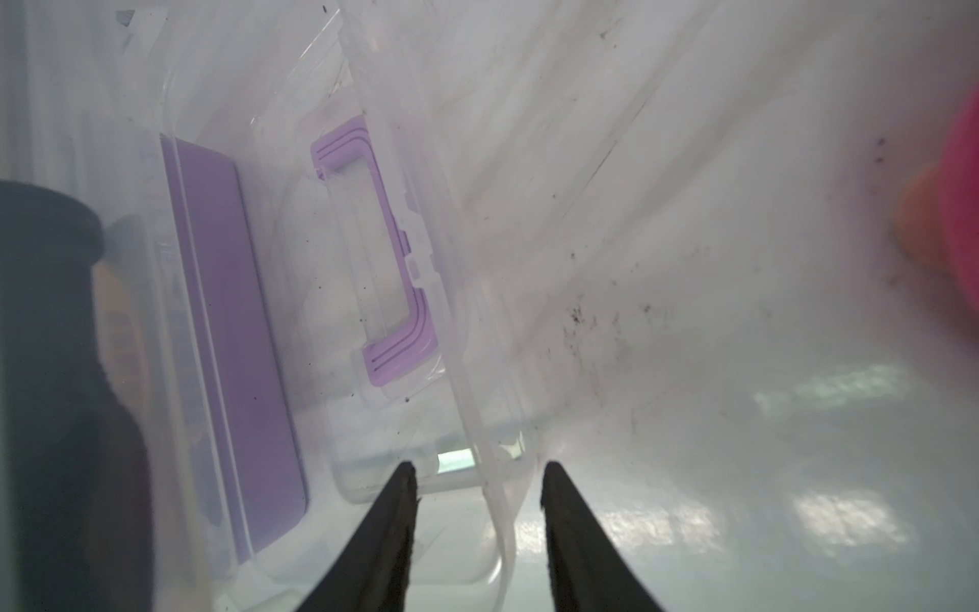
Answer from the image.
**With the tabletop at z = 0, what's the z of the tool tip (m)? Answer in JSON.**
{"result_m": 0.053}

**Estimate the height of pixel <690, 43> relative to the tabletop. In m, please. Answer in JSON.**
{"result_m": 0.000}

